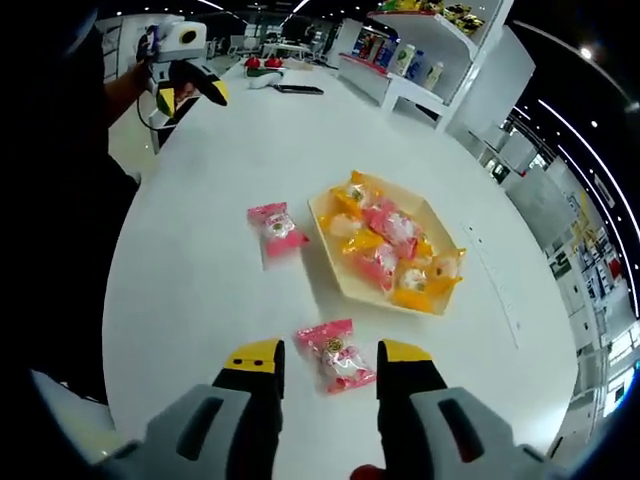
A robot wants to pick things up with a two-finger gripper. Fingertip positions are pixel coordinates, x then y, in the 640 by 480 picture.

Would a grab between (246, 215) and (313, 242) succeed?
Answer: No

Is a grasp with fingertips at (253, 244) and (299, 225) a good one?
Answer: No

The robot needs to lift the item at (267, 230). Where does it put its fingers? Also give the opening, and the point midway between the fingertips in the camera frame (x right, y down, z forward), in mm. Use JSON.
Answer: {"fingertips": [[262, 203], [292, 259]], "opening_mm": 84, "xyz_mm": [-60, -13, 230]}

